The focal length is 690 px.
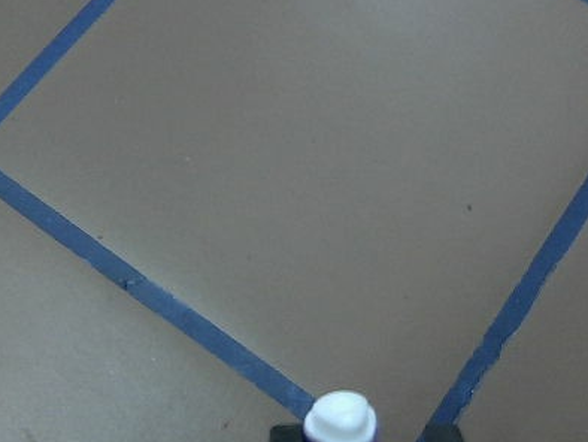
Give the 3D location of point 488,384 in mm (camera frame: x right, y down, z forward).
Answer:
(79, 66, 280)

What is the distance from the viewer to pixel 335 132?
319 mm

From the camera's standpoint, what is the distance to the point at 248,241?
304mm

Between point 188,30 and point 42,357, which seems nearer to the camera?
point 42,357

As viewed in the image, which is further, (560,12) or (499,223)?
(560,12)

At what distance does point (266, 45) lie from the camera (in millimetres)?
336

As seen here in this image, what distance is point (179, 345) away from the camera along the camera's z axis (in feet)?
0.952

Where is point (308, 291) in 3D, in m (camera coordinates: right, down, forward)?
(0.006, 0.030, 0.295)

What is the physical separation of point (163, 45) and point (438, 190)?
15.0 centimetres

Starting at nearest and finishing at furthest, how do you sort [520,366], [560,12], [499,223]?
[520,366], [499,223], [560,12]

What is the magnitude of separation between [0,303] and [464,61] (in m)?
0.237

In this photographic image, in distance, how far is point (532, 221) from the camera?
11.85 inches

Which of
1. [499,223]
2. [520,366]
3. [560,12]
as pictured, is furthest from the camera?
[560,12]

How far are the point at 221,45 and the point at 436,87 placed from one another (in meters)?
0.105

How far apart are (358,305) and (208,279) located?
0.065m

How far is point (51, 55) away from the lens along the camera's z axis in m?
0.339

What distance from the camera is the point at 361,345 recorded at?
287mm

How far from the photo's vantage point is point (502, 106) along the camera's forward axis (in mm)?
320

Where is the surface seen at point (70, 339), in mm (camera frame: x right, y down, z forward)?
(-94, 50, 293)

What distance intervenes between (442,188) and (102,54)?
6.90 inches

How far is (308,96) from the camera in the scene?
0.326 metres

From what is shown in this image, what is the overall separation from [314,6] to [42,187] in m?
0.156
